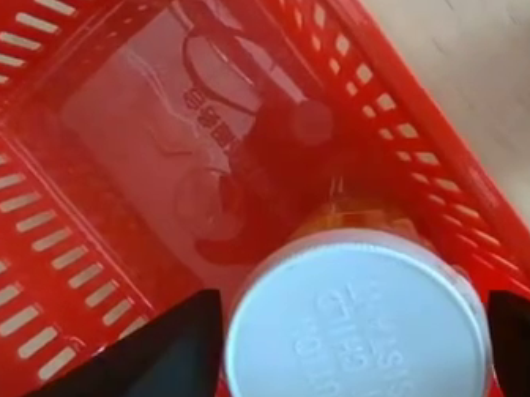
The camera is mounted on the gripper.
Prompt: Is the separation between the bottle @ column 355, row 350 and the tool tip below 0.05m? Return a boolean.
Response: True

